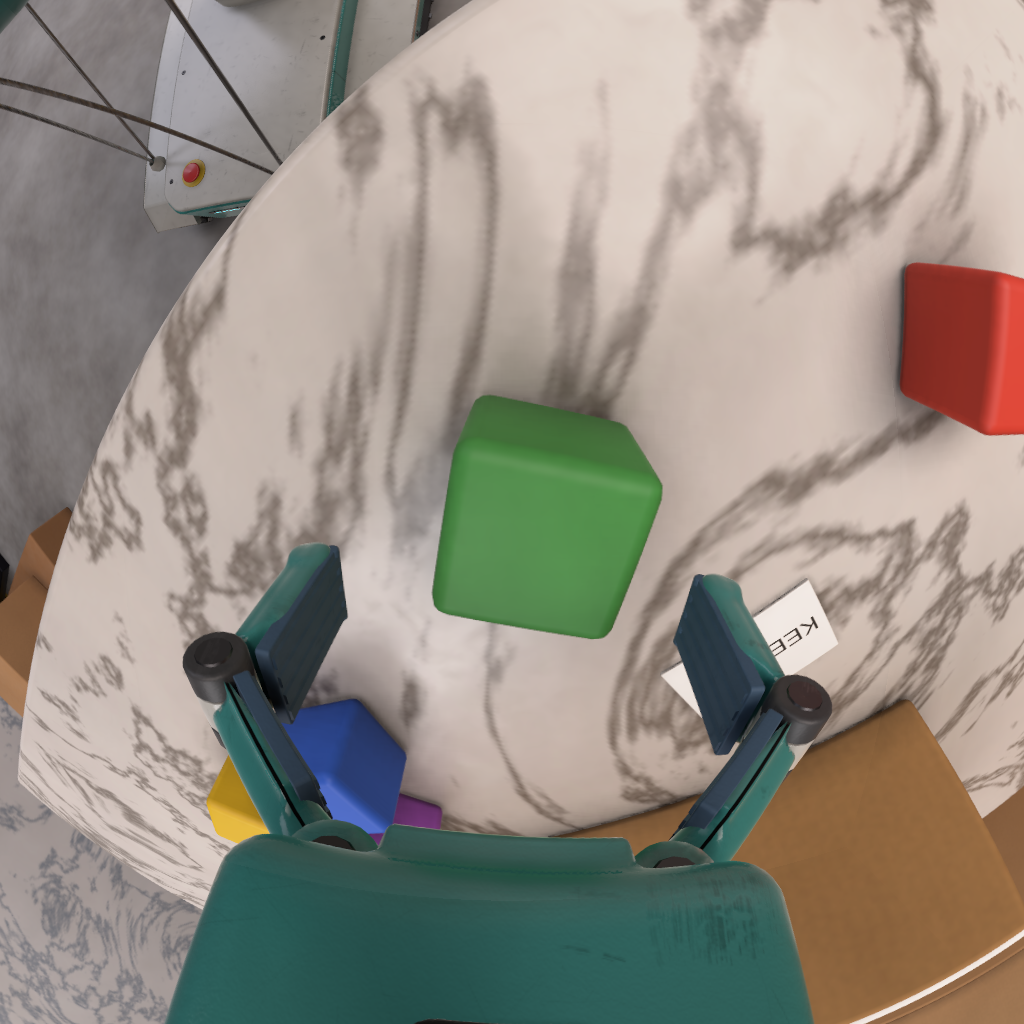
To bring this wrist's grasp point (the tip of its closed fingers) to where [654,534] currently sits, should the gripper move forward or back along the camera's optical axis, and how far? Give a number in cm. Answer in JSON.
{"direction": "forward", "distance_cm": 7.0}

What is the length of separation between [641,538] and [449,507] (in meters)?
0.06

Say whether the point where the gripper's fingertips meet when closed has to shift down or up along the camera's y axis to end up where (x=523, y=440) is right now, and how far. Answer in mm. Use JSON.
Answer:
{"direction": "up", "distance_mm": 43}

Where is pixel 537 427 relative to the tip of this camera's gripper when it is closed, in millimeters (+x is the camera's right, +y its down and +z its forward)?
(7, -49, 14)

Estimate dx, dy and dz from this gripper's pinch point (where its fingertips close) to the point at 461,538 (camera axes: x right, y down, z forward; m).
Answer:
(-0.015, -0.016, 0.004)

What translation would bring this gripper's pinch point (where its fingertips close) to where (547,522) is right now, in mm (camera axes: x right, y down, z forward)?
(9, -20, 1)

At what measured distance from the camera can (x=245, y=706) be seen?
3.03 inches

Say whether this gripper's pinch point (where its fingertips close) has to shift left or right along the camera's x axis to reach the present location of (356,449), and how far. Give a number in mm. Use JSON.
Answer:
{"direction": "left", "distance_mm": 63}

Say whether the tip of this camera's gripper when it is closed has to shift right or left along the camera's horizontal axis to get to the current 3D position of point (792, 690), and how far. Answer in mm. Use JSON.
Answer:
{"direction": "right", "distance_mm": 58}

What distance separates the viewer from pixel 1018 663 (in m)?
0.25

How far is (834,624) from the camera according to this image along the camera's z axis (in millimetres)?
226

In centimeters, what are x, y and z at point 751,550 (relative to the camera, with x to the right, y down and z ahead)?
(10.9, 1.7, 20.6)

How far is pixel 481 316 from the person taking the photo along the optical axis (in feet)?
0.55

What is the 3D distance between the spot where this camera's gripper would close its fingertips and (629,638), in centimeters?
11.8

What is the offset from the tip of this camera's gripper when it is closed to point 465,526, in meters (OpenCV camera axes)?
(-0.014, -0.019, 0.002)

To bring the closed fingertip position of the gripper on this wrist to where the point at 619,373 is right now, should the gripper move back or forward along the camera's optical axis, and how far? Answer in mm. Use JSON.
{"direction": "forward", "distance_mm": 40}

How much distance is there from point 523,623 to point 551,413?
7.1 cm

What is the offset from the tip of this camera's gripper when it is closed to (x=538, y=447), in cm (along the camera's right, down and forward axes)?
(0.6, -4.1, -0.2)

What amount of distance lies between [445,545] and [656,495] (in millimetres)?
61

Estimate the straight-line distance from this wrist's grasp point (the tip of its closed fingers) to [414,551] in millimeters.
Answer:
88
